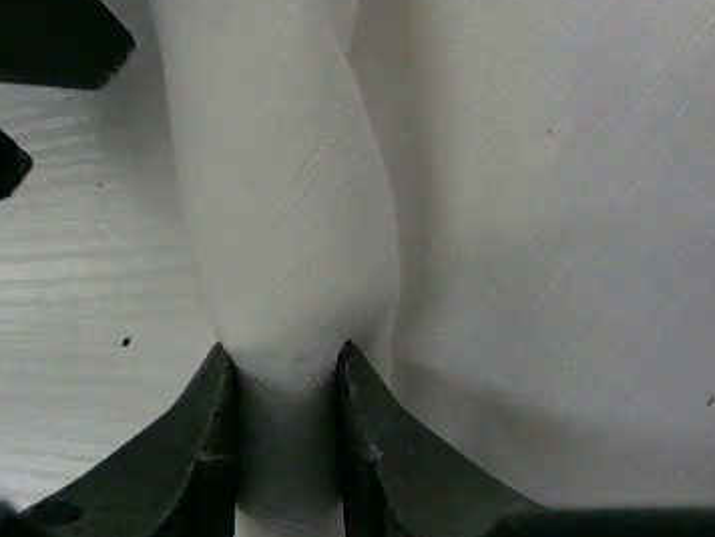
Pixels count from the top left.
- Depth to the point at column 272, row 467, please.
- 130mm.
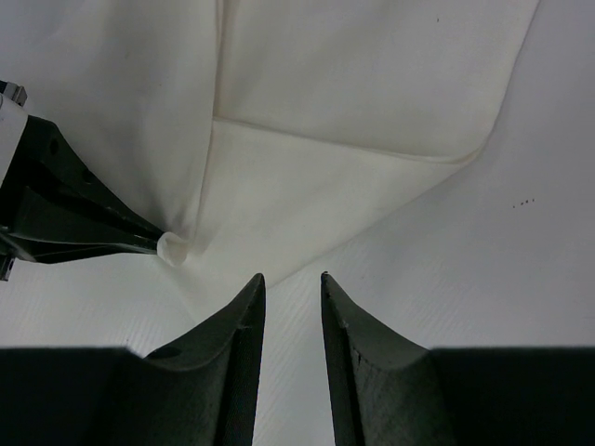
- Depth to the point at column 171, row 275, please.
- 291mm.
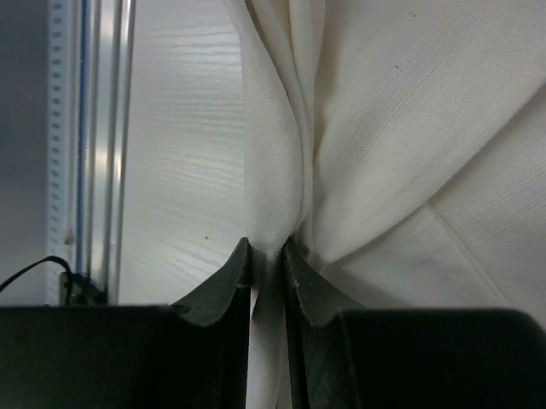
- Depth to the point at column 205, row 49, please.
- 181mm.
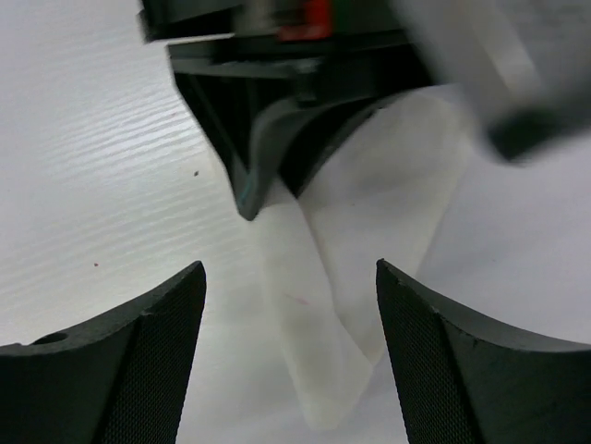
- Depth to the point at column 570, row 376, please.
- 46mm.
